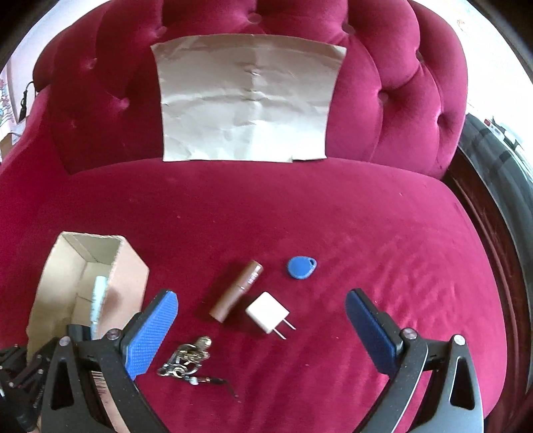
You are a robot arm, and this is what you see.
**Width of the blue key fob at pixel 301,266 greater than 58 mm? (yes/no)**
No.

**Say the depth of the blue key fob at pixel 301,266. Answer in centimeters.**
22.4 cm.

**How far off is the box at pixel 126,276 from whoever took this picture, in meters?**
0.162 m.

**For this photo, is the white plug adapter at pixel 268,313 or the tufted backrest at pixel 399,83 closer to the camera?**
The white plug adapter.

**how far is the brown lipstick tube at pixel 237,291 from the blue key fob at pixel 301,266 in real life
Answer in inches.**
3.0 in.

